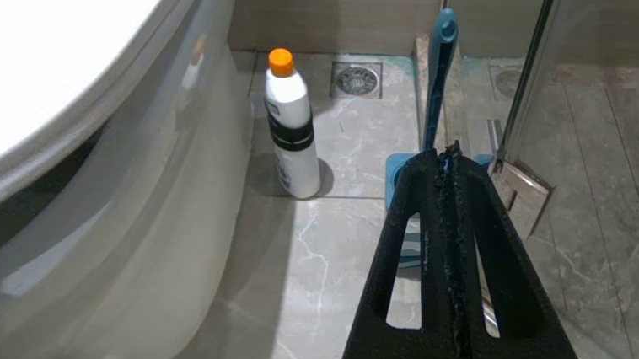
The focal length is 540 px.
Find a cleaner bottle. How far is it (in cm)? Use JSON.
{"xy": [287, 88], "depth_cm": 72.5}
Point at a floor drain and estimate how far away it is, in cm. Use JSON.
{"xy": [357, 83], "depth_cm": 106.2}
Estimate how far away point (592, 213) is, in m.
0.491
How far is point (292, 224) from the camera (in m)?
0.877
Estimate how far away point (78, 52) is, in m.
0.445
